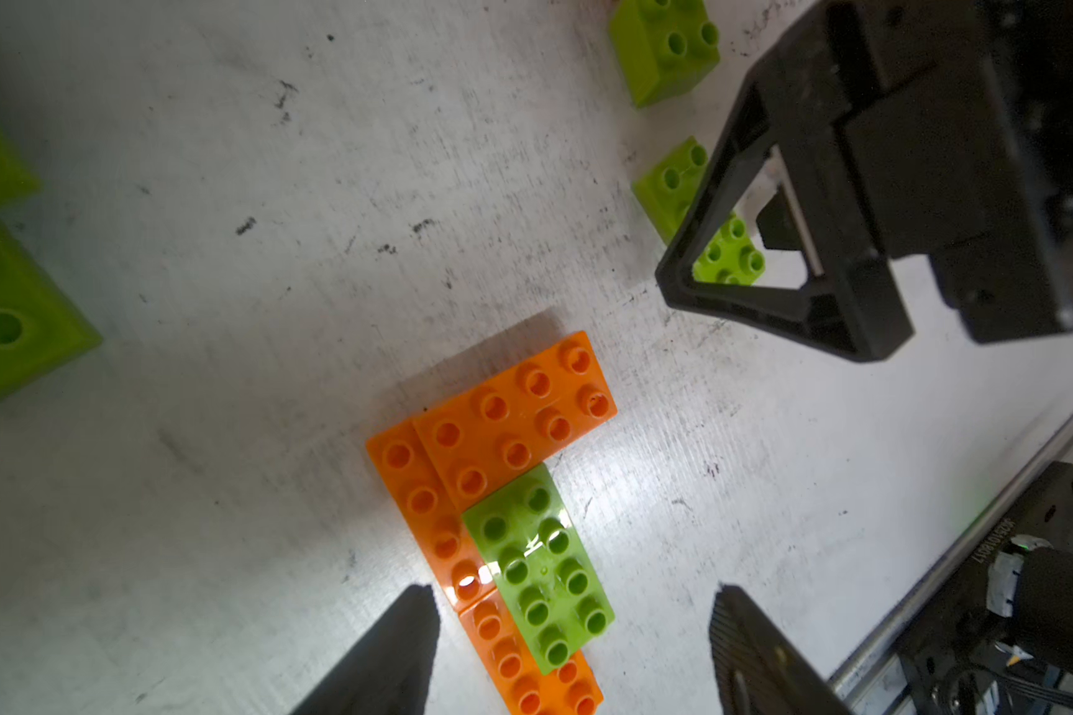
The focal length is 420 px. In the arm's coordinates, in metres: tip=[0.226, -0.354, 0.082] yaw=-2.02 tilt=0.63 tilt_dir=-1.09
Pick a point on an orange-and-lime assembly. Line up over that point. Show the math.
Orange-and-lime assembly: at (509, 427)
Where the gripper would land: (517, 536)
Error right in the picture: about -0.003 m
Error up in the picture: about 0.034 m
Picture right, in the arm's axes = (cos(yaw), sin(yaw)) = (cos(-2.02), sin(-2.02)) = (-0.434, -0.901)
Picture up, in the arm's axes = (-sin(yaw), cos(yaw)) = (0.901, -0.434)
Move = error right * picture right + error up * picture up = -0.003 * (-0.434, -0.901) + 0.034 * (0.901, -0.434) = (0.032, -0.012) m
Goal = tip + move = (0.226, -0.354) + (0.032, -0.012) = (0.258, -0.366) m
Distance to move = sqrt(0.032^2 + (-0.012)^2) = 0.034 m
Already lined up (within 0.02 m)? 0.034 >= 0.02, so no
